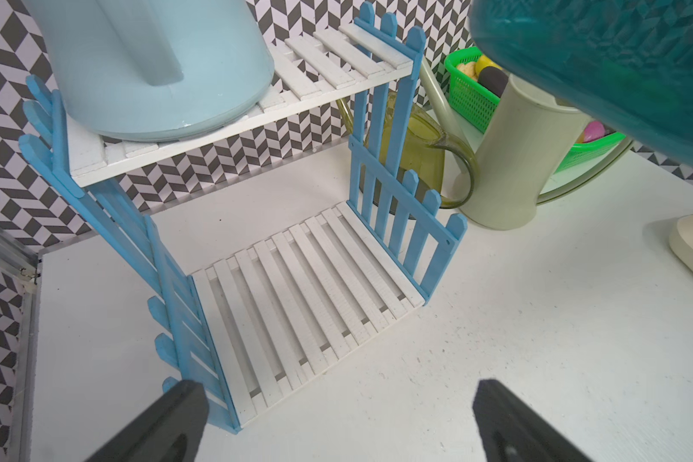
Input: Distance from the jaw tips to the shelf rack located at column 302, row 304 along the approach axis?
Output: 0.259 m
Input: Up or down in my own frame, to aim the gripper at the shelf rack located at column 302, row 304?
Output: down
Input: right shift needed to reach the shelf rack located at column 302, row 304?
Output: no
